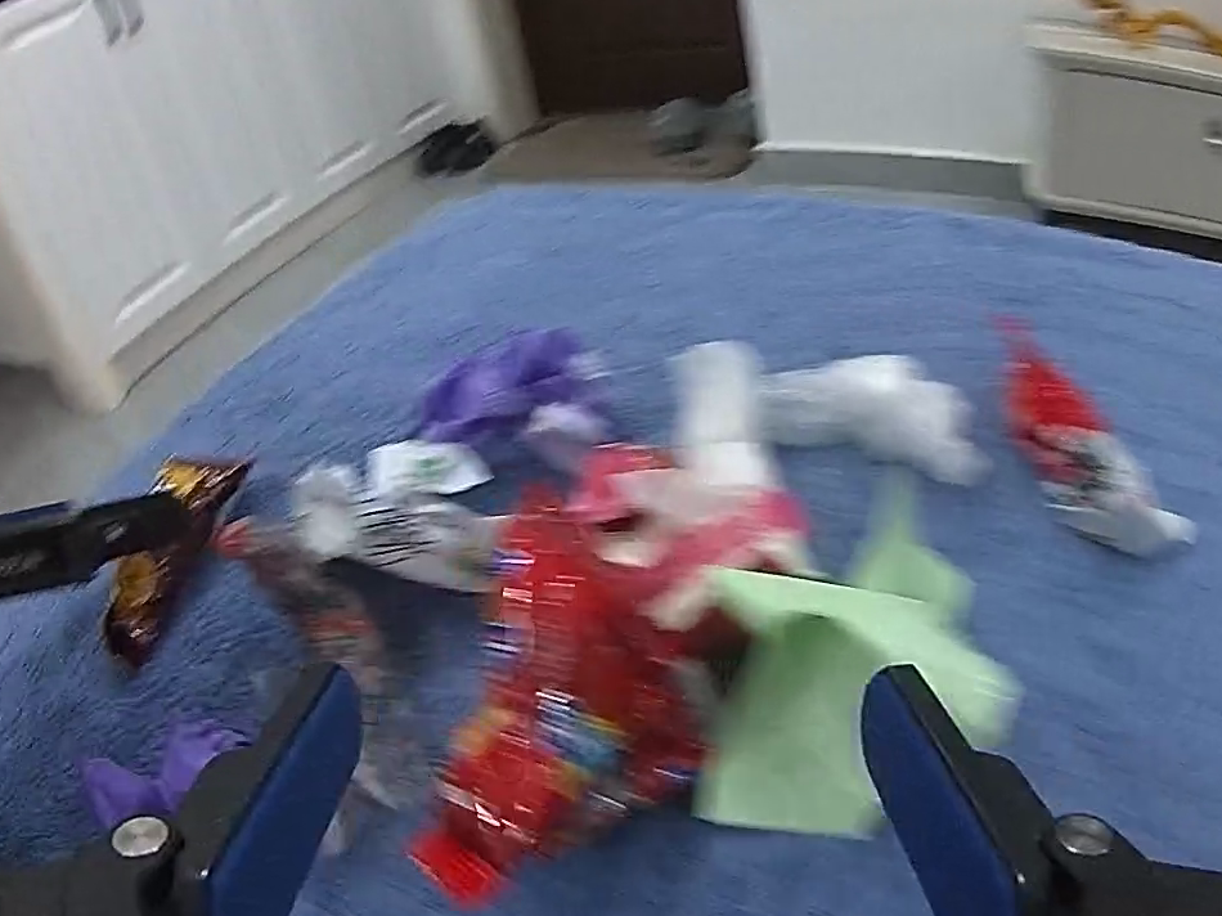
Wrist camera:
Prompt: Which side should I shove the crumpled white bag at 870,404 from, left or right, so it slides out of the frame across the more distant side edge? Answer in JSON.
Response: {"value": "right"}

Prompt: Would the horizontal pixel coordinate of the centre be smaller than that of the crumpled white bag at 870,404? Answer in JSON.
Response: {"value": "yes"}

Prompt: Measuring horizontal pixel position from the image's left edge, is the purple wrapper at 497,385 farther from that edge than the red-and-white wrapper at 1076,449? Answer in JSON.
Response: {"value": "no"}

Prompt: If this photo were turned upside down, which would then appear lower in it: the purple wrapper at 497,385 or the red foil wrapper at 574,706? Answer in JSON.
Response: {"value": "the purple wrapper"}

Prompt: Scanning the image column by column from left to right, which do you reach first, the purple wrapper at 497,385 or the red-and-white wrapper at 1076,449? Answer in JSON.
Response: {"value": "the purple wrapper"}

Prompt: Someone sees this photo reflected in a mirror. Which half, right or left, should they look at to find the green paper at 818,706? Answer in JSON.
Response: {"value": "left"}

